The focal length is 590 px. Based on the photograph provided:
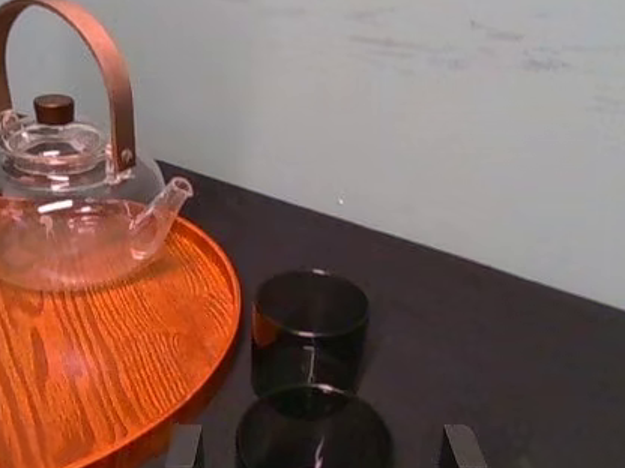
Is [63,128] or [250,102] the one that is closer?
[63,128]

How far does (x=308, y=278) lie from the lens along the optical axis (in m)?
0.360

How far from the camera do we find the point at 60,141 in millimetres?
398

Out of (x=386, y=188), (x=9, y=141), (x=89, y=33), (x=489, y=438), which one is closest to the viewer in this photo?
(x=489, y=438)

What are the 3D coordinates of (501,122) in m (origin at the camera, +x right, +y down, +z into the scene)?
(0.146, -0.087, 0.466)

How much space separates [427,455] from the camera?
1.013 ft

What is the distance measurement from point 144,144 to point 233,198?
6.20 inches

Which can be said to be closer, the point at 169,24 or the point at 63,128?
the point at 63,128

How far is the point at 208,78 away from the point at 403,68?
0.206 meters

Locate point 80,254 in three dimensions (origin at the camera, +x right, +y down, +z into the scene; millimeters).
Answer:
(-154, 14, 390)

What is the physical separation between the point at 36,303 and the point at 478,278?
1.094 ft

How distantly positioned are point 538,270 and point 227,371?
0.283 metres

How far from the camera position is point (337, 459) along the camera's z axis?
284 millimetres

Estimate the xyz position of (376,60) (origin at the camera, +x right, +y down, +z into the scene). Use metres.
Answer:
(0.053, -0.143, 0.498)

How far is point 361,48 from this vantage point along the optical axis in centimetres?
50.1

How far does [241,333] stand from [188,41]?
335 millimetres

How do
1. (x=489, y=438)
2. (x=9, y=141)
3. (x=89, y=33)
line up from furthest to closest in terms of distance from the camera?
1. (x=9, y=141)
2. (x=89, y=33)
3. (x=489, y=438)

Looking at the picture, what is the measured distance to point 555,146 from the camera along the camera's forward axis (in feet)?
1.487

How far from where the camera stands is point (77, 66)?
684 millimetres

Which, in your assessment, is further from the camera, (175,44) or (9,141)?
(175,44)

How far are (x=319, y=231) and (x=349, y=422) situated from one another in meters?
0.274

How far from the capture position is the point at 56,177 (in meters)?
0.387

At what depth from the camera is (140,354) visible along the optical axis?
0.361 m
